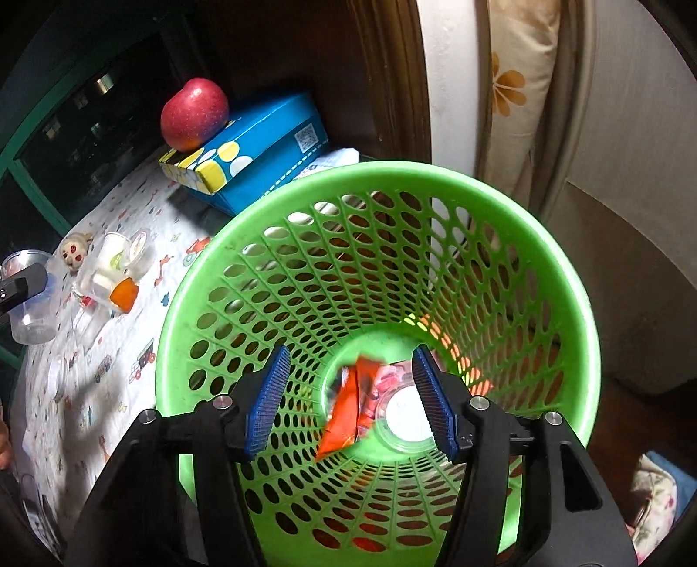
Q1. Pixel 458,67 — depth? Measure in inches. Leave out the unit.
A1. 12.1

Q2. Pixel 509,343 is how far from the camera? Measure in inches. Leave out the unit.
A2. 7.3

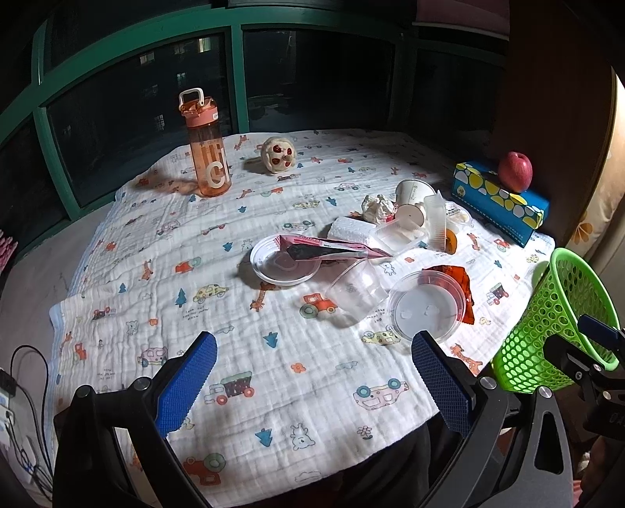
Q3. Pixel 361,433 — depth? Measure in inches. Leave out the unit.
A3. 7.0

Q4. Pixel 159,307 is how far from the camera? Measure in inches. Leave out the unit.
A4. 11.0

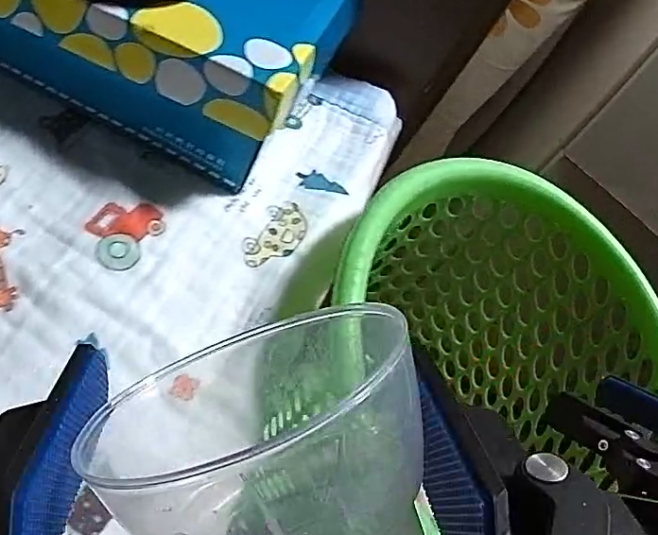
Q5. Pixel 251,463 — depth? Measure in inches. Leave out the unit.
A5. 3.2

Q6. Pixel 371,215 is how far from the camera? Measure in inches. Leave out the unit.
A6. 11.0

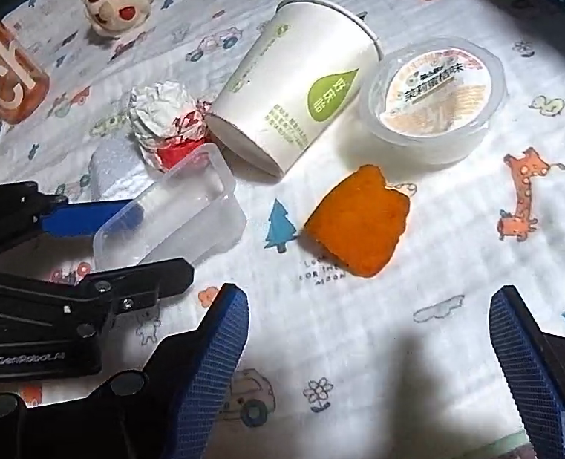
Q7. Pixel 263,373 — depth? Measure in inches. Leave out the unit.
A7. 7.8

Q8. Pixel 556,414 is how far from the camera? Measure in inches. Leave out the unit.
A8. 2.6

